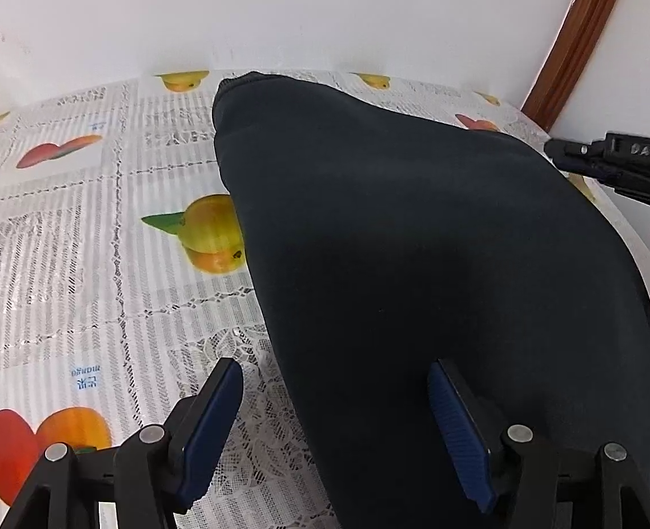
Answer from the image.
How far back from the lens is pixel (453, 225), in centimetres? 16.0 cm
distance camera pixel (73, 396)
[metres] 0.130 m
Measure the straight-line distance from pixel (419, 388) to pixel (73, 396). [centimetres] 15.7 cm
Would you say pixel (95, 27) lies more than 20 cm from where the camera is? Yes
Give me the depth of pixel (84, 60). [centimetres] 27.2 cm
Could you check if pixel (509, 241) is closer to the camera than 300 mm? Yes
